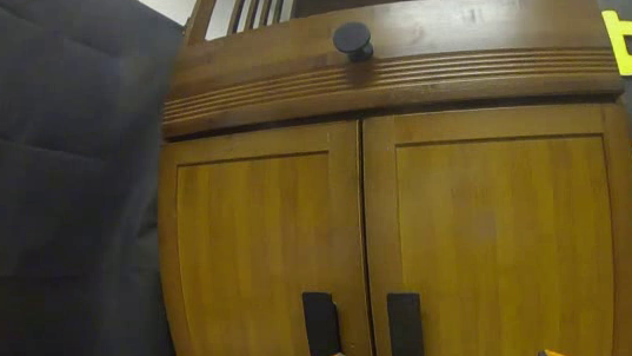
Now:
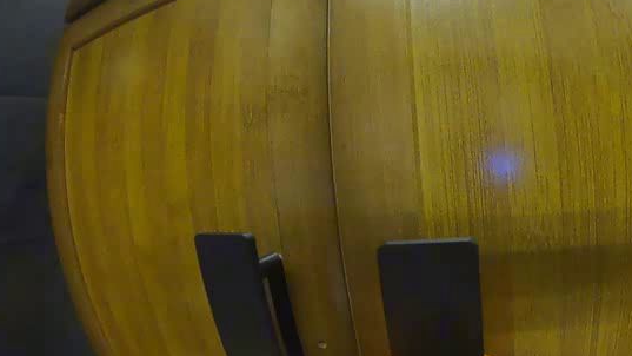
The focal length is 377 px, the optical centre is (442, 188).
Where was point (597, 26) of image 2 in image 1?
[476, 206]
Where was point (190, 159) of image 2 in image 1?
[287, 254]
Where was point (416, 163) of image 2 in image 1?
[397, 264]
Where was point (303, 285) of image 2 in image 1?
[347, 325]
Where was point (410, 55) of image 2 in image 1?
[396, 220]
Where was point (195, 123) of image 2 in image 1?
[291, 237]
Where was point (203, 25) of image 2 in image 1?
[286, 181]
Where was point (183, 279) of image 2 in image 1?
[276, 312]
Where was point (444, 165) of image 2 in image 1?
[408, 265]
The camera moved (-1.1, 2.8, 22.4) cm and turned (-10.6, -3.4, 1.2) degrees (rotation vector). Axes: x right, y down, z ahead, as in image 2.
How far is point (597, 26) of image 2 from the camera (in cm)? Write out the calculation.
Match in image 1: (476, 206)
Lens distortion: too large to triangulate
Depth by eye ≈ 13.5 cm
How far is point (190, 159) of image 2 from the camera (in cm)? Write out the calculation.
Match in image 1: (287, 254)
Lens distortion: too large to triangulate
Depth by eye ≈ 16.1 cm
